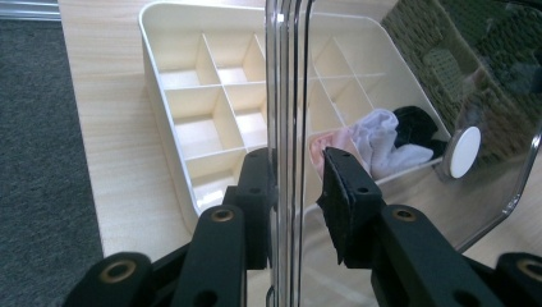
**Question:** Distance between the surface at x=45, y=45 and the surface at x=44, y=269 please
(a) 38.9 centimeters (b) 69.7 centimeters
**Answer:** (b) 69.7 centimeters

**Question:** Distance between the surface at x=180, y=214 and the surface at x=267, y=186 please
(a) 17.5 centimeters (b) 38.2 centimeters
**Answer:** (a) 17.5 centimeters

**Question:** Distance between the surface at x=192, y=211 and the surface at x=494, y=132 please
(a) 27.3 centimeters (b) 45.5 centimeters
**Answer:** (a) 27.3 centimeters

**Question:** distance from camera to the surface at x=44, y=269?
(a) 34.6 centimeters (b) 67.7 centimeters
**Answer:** (b) 67.7 centimeters

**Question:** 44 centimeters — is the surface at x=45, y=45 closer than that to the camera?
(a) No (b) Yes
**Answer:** (a) No

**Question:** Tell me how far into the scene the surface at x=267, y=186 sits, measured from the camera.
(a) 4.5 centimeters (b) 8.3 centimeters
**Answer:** (b) 8.3 centimeters

